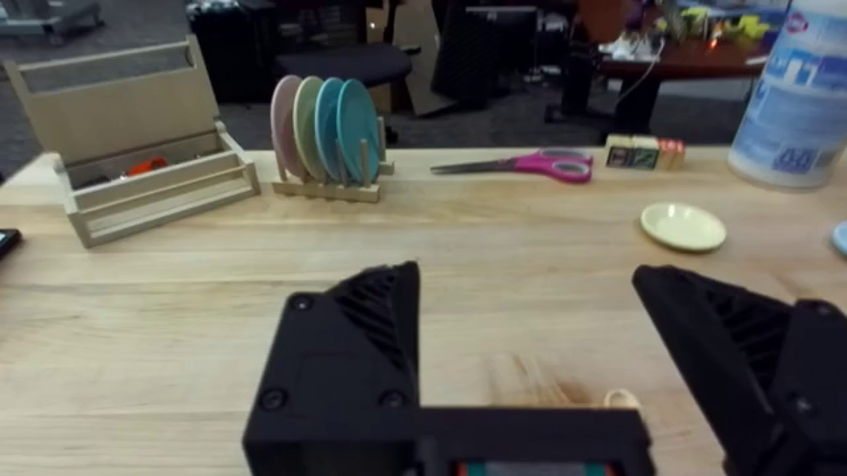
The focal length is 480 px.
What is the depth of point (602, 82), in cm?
305.0
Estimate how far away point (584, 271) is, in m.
0.449
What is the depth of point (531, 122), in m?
2.819
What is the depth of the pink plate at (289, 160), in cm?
50.5
